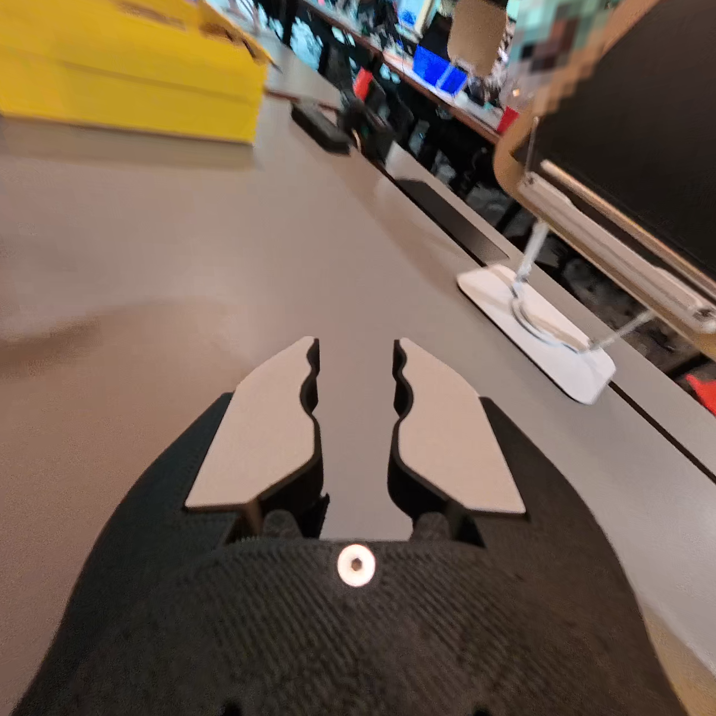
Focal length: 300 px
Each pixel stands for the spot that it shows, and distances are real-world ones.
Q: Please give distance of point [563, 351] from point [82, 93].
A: about 0.624 meters
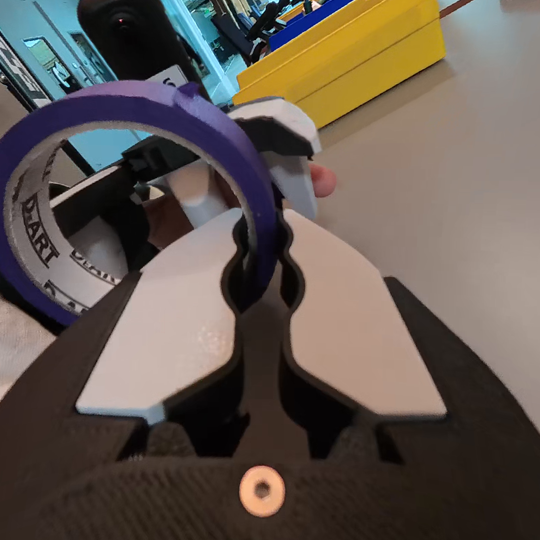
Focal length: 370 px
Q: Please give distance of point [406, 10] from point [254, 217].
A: about 0.457 meters
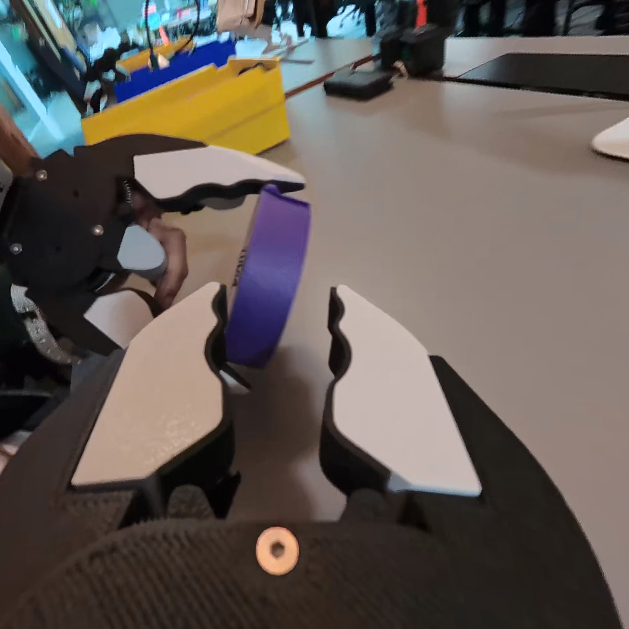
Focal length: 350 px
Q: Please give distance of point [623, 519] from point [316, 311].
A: about 0.184 meters
